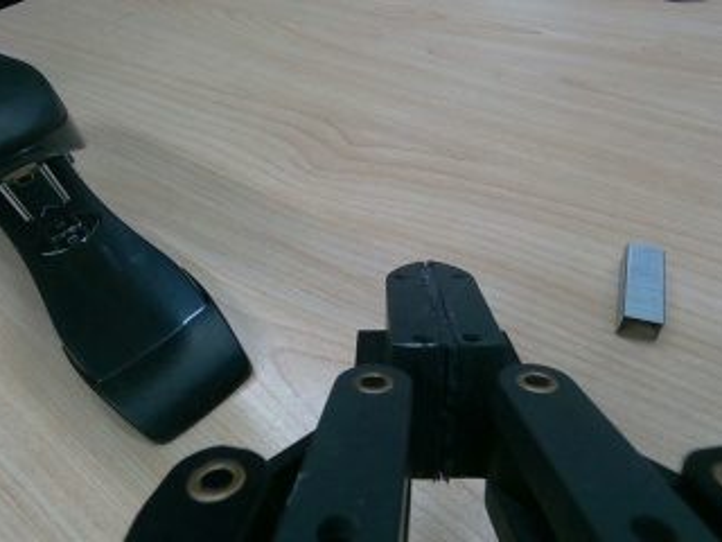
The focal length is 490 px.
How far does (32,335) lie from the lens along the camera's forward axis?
0.641ft

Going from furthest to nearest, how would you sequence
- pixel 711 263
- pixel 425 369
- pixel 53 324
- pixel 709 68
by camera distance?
pixel 709 68, pixel 53 324, pixel 711 263, pixel 425 369

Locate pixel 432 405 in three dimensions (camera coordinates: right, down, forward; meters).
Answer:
(0.011, 0.022, 0.078)

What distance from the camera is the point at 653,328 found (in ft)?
0.504

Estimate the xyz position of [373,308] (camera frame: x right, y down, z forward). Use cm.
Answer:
(0.5, 1.4, 18.2)

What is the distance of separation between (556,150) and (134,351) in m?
0.199

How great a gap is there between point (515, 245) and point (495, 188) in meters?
0.036

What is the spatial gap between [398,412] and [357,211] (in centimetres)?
16.2

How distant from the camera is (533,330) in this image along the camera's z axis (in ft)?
0.543

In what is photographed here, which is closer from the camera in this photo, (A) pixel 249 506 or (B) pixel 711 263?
(A) pixel 249 506

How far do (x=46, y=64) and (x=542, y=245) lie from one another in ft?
1.277

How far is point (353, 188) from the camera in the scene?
0.230m

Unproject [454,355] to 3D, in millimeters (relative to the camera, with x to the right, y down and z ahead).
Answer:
(15, 13, 76)

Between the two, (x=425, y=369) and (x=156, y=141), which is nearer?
(x=425, y=369)

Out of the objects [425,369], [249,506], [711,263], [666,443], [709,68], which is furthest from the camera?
[709,68]

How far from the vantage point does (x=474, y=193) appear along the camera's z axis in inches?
8.53

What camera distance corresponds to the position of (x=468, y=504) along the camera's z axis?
0.132 metres

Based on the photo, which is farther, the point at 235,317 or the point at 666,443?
the point at 235,317

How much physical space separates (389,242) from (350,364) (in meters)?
0.059

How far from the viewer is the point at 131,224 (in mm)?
234

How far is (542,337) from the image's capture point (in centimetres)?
16.3

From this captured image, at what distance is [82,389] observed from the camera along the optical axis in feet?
0.572

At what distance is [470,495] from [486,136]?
0.174 m
